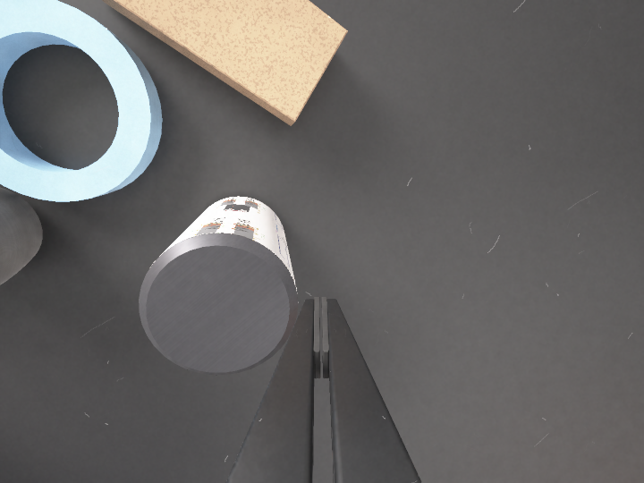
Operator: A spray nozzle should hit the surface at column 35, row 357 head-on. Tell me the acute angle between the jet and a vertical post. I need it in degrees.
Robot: 0
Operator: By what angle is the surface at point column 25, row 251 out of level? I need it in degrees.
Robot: 82
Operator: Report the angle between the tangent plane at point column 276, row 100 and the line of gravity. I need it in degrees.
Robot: 89
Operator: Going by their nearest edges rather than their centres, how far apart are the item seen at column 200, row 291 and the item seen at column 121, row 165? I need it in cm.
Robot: 5
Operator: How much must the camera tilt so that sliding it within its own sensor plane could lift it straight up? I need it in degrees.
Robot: 73
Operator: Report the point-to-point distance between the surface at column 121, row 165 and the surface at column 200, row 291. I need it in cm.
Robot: 12
